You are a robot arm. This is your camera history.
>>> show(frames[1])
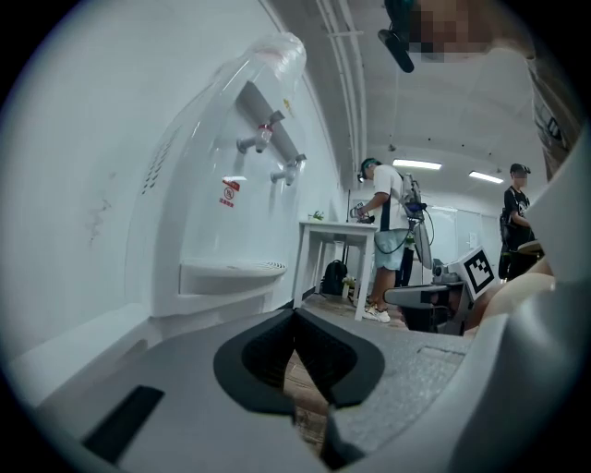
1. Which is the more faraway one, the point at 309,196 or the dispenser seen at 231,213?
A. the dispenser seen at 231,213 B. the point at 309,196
B. the point at 309,196
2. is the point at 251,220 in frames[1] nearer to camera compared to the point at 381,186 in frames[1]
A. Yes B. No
A. Yes
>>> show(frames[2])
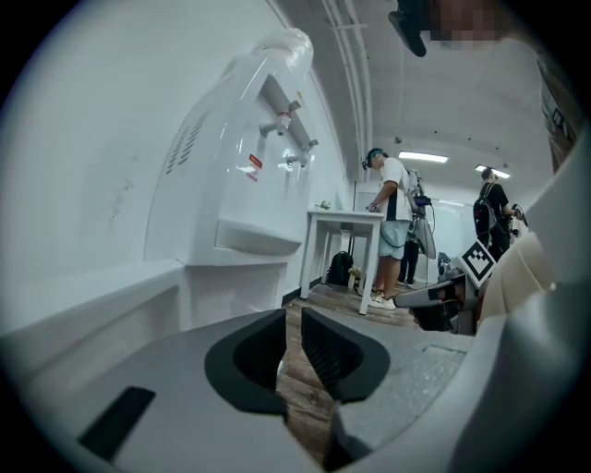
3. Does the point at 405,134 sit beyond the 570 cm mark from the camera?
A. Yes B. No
B. No
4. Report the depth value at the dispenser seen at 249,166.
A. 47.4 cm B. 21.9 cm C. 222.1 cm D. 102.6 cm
B. 21.9 cm
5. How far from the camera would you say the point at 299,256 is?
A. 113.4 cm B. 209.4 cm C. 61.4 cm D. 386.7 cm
A. 113.4 cm
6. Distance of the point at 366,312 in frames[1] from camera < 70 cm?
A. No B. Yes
A. No
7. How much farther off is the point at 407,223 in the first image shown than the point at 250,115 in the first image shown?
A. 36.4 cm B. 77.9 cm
B. 77.9 cm
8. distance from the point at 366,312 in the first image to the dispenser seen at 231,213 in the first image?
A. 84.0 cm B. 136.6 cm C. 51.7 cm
B. 136.6 cm
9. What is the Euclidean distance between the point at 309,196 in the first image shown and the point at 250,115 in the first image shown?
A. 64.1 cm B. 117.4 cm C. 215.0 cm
B. 117.4 cm
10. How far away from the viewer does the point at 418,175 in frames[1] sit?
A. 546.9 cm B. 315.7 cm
B. 315.7 cm
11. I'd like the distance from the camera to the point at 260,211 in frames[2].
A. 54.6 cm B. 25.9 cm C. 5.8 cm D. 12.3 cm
B. 25.9 cm
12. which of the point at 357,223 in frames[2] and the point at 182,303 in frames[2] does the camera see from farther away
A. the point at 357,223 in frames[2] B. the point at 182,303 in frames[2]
A. the point at 357,223 in frames[2]
